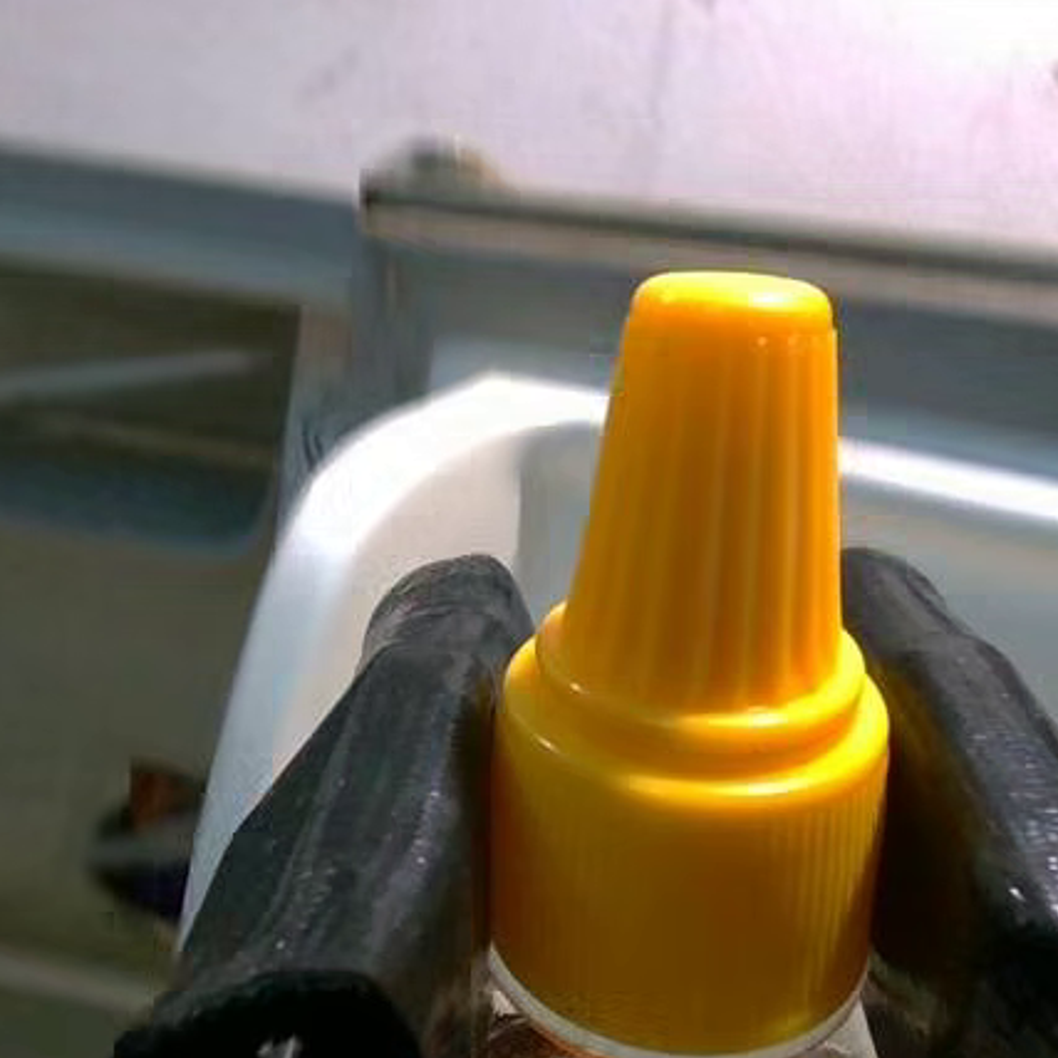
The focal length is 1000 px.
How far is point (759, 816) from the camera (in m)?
0.06
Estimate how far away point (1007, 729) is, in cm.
6.6
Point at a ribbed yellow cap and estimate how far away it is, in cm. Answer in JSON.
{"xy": [695, 707], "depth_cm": 6.3}
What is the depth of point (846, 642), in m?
0.07
